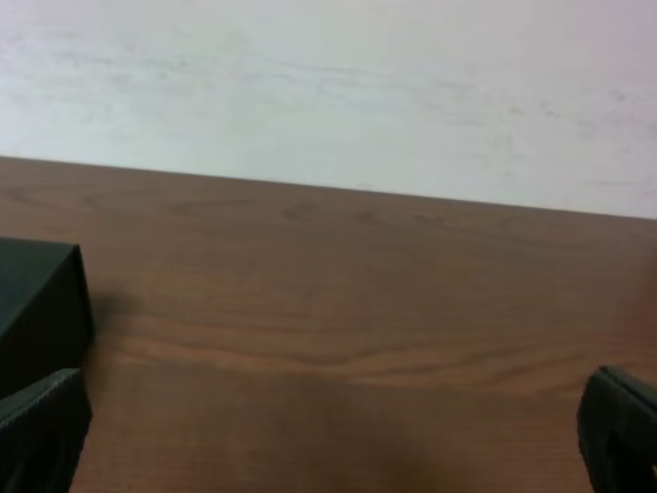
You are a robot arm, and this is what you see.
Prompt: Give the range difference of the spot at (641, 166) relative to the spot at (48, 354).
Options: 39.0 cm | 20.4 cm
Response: 39.0 cm

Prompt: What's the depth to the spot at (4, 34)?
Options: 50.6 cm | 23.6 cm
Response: 50.6 cm

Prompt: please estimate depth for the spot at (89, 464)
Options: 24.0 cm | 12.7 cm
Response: 24.0 cm

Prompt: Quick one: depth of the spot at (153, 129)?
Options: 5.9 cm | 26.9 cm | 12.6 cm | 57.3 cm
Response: 57.3 cm

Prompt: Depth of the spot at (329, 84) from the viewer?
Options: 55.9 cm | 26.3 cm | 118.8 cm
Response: 55.9 cm

